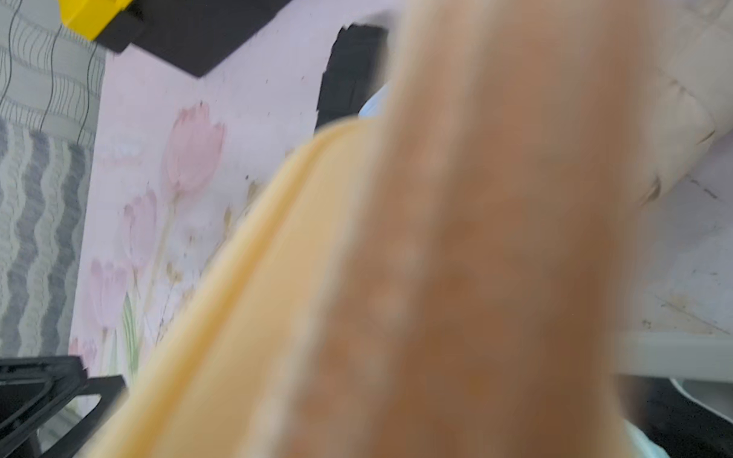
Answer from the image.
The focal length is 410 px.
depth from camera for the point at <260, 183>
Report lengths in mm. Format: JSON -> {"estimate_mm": 436}
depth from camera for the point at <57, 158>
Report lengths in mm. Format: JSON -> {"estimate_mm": 617}
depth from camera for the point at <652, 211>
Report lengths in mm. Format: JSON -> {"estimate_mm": 274}
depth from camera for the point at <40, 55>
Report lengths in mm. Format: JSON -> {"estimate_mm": 602}
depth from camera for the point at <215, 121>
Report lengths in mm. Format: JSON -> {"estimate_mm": 486}
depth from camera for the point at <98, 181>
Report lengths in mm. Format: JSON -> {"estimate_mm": 606}
